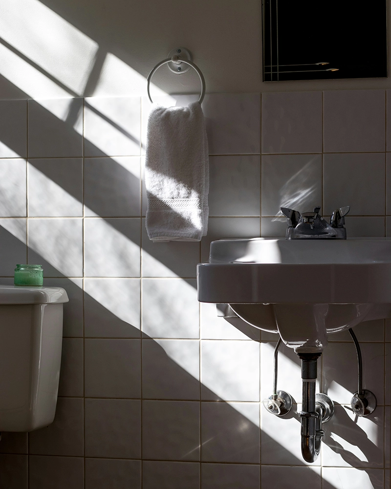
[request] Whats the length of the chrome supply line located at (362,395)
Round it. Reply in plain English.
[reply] 0.2 meters or so.
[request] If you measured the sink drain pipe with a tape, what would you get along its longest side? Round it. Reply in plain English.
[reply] Roughly 0.3 meters.
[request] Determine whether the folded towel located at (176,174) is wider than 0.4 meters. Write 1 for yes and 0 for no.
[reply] 0
